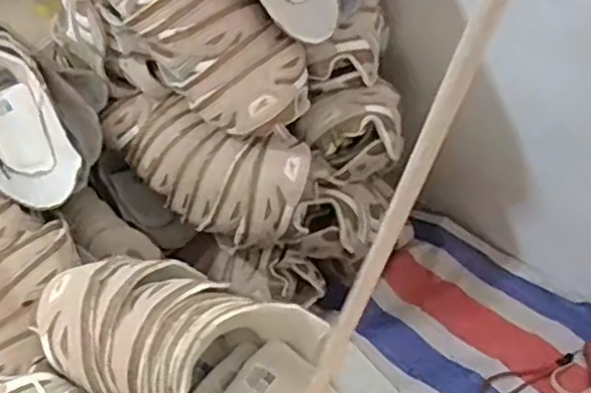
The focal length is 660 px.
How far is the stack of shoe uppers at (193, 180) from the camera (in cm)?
92.0
